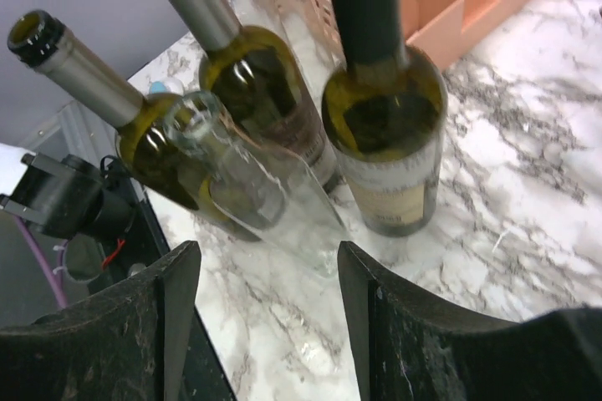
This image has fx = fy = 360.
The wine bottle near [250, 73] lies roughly 13.8 cm from the fingertips.
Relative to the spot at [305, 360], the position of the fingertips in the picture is higher.
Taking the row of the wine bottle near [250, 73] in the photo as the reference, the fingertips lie below it.
